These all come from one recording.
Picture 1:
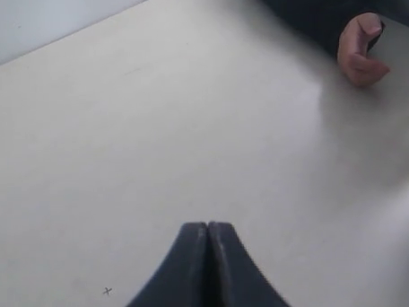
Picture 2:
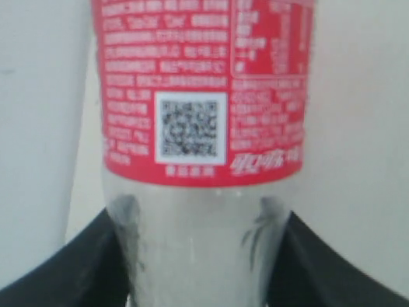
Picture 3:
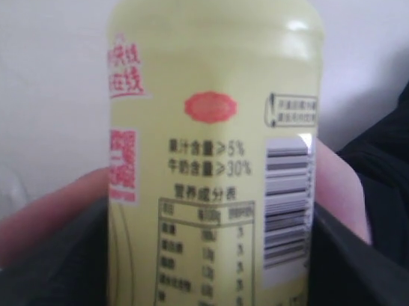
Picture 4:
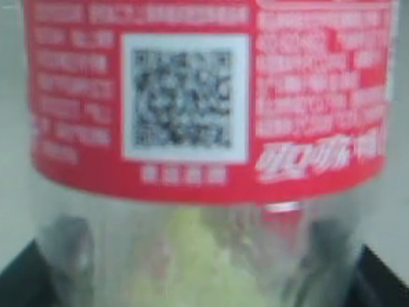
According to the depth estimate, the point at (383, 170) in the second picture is thirteen centimetres from the camera.
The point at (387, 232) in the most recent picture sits thirty centimetres from the camera.
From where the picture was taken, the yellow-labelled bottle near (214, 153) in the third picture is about eight centimetres away.
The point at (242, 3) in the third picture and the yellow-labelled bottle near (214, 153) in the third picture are three centimetres apart.
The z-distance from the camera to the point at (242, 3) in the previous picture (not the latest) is seven centimetres.
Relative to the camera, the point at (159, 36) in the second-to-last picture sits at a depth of eight centimetres.
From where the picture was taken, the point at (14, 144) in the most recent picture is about thirty-two centimetres away.
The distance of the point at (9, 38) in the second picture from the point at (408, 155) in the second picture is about eighteen centimetres.
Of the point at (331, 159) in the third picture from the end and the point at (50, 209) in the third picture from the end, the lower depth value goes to the point at (331, 159) in the third picture from the end.
